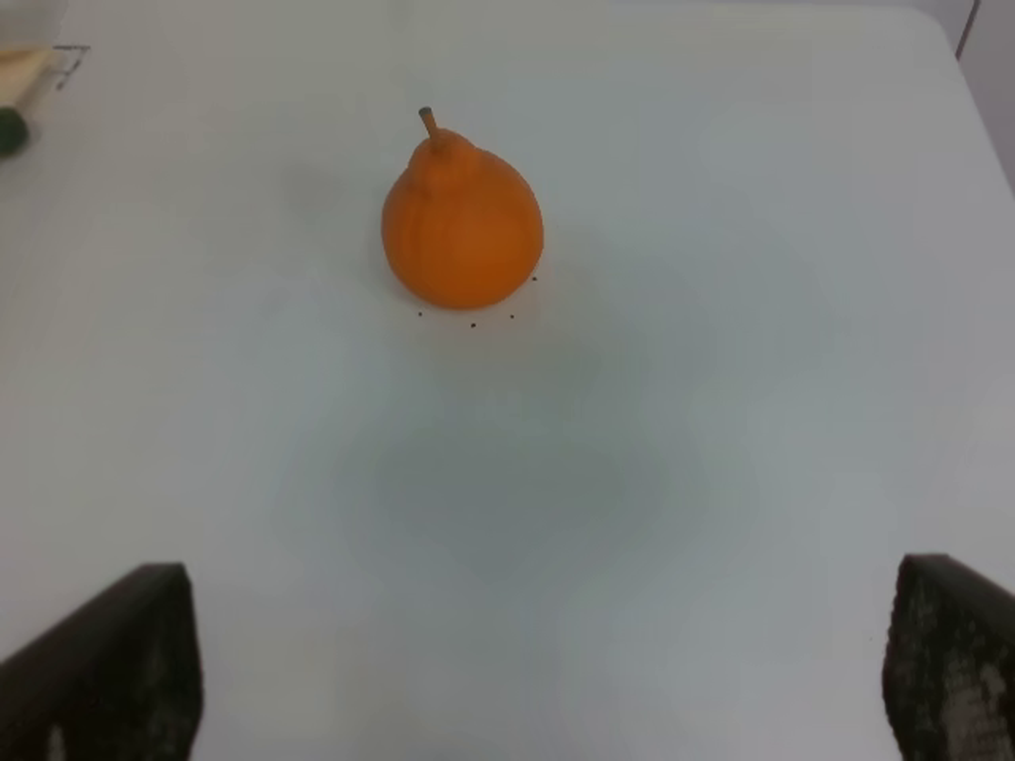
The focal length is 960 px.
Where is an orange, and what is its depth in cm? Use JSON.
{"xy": [462, 222], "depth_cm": 45.3}
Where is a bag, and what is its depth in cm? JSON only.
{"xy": [24, 72], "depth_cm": 59.6}
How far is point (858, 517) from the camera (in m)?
0.43
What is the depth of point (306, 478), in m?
0.44
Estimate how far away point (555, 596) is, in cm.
40.3
